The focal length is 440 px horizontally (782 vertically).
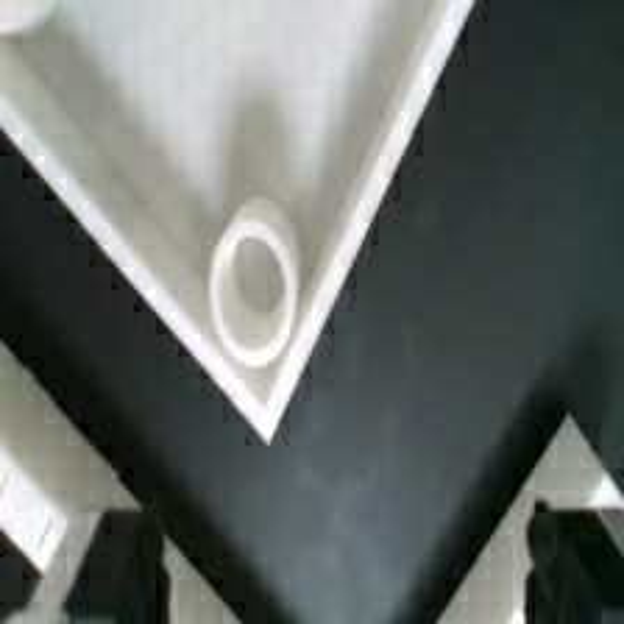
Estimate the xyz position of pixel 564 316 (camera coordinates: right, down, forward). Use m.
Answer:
(0.109, 0.002, 0.195)

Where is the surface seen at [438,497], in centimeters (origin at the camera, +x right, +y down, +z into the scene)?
(5.9, 5.2, 21.3)

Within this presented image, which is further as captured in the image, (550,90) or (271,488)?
(271,488)

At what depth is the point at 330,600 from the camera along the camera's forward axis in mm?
223

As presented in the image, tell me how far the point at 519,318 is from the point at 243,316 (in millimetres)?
121

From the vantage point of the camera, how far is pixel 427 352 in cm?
19.9

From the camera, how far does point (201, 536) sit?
0.22 meters

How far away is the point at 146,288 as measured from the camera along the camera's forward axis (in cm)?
16.5

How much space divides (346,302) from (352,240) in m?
0.04

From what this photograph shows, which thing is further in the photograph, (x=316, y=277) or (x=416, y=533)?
(x=416, y=533)

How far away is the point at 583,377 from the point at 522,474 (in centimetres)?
3.7

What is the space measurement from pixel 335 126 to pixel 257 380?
0.215 feet

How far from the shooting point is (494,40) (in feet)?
0.57

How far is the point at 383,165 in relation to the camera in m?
0.15

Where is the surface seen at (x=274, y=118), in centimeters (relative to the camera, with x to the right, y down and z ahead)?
(-1.7, -4.3, 17.7)

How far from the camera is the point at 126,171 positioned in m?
0.18

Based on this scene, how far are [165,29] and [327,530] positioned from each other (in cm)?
14.5

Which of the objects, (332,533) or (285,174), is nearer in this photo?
(285,174)

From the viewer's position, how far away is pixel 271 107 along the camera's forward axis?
0.18 meters

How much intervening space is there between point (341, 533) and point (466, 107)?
0.12 meters

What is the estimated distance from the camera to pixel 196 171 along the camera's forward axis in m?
0.18
